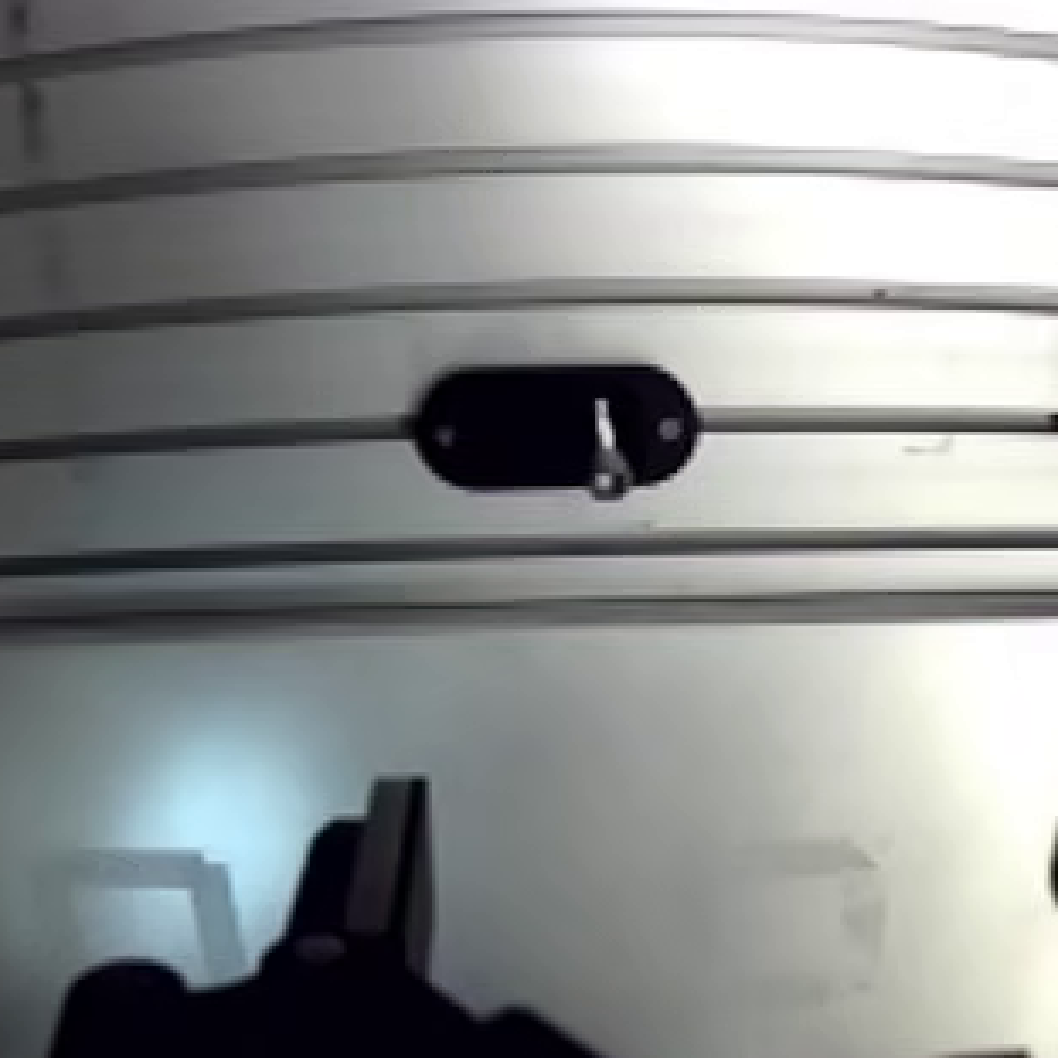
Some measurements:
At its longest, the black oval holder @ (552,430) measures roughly 4.2 inches.
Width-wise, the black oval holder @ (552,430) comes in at 1.8 inches.
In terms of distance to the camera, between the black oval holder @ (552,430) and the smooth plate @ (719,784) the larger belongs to the smooth plate.
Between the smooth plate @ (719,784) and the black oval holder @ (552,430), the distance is 6.9 inches.
